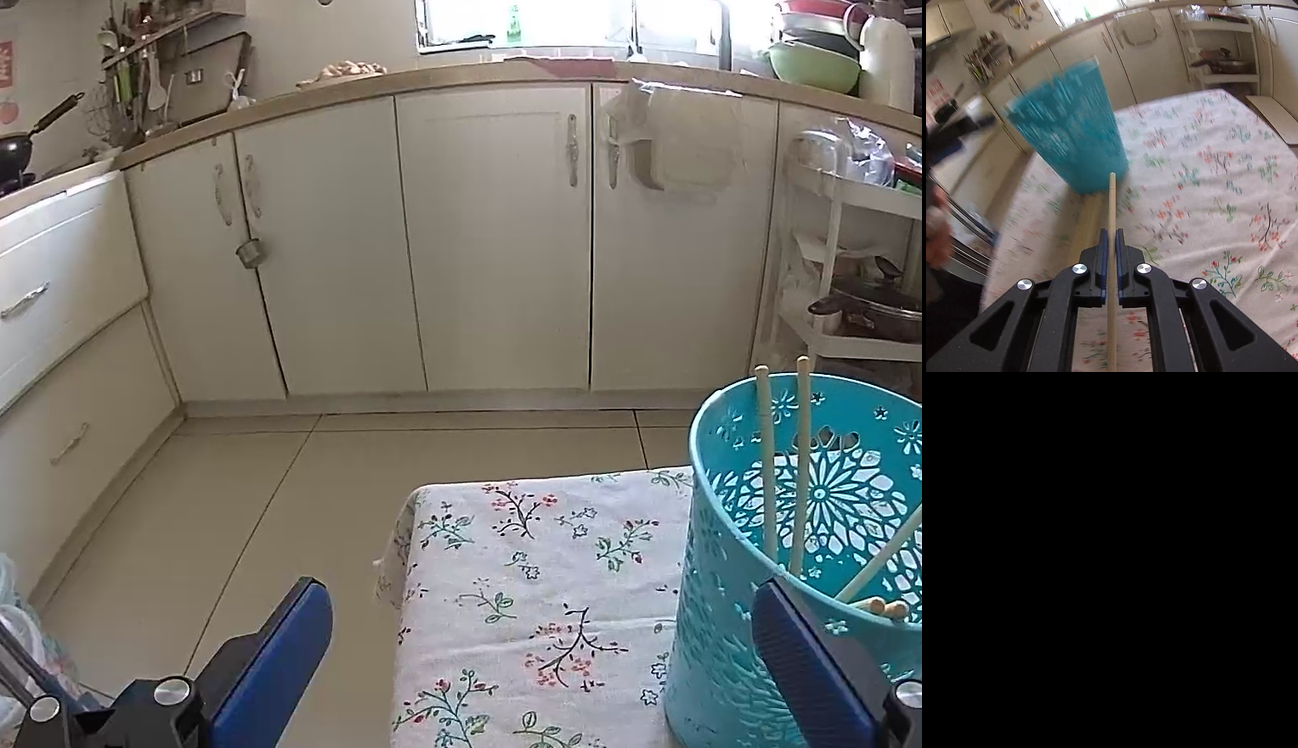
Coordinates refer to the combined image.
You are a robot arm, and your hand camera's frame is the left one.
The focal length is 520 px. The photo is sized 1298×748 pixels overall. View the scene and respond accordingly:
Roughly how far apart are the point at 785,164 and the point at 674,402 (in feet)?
1.957

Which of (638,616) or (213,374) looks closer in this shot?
(638,616)

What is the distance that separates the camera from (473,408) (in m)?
1.225

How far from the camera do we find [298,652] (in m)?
0.091

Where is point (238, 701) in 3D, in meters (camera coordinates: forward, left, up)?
(0.067, 0.039, -0.051)

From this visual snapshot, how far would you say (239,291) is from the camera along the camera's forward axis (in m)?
1.147

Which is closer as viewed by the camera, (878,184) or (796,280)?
(878,184)

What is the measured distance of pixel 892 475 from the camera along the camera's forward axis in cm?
16.5

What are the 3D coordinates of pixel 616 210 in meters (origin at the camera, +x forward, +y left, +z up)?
(0.944, -0.291, 0.324)

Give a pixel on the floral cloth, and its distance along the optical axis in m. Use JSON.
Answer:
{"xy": [543, 649], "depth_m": 0.249}

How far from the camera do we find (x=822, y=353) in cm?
75.0

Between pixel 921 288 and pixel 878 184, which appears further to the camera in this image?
pixel 921 288

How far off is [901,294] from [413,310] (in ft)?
3.314

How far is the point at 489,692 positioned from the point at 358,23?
1.642m

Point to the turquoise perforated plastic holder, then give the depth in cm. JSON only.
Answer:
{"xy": [840, 564], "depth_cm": 18.8}

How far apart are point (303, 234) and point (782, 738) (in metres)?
1.128

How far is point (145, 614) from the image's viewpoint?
786 mm

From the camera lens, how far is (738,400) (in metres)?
0.179

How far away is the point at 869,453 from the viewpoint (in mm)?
173
